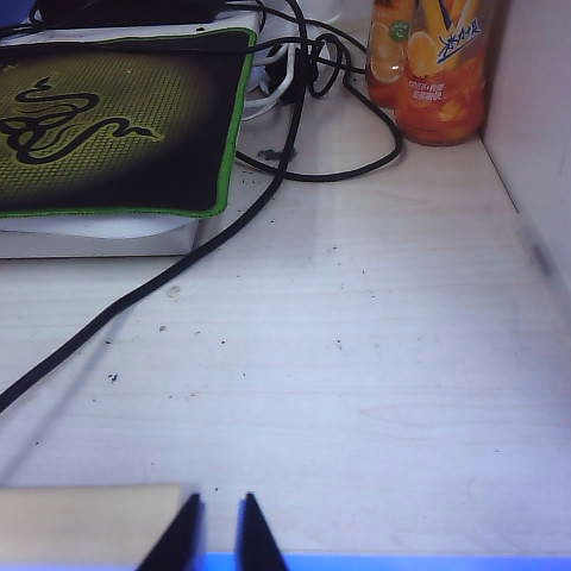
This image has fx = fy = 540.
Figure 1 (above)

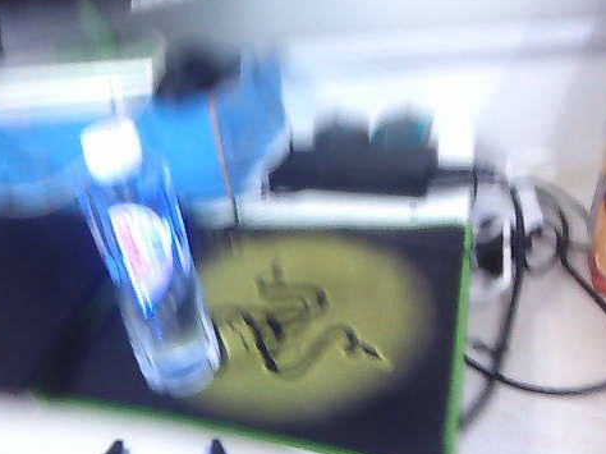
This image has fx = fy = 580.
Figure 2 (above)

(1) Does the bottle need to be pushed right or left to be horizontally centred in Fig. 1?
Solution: left
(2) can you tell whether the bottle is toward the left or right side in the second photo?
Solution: left
